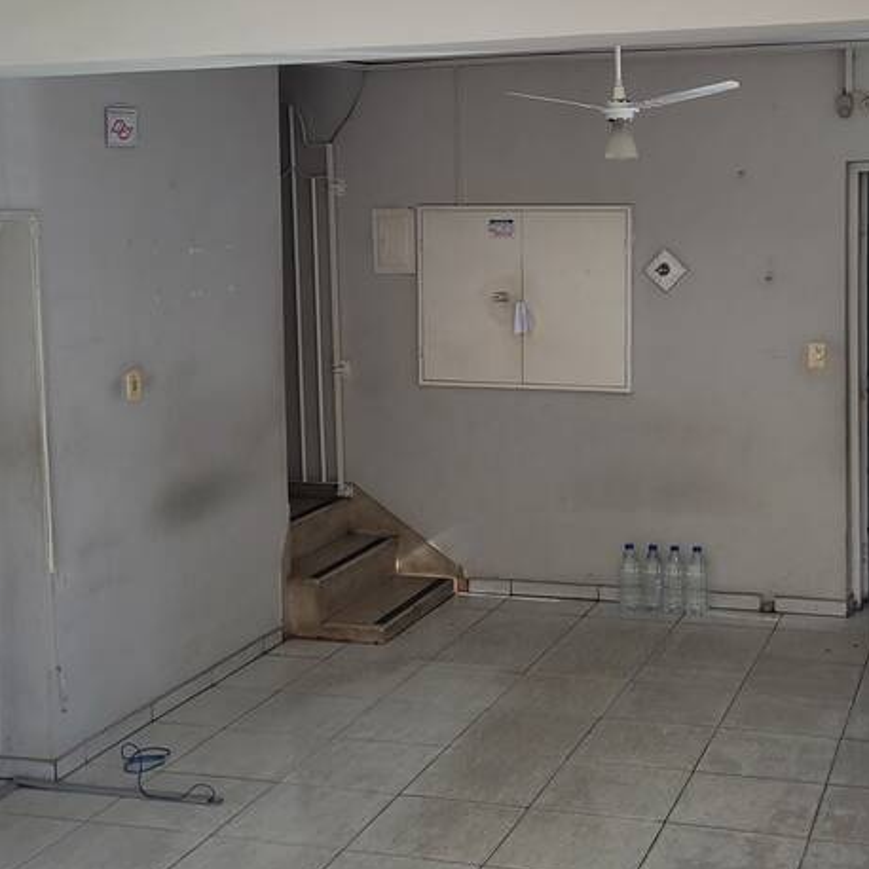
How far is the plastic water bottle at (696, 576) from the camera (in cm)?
731.6
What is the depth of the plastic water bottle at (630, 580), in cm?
738.7
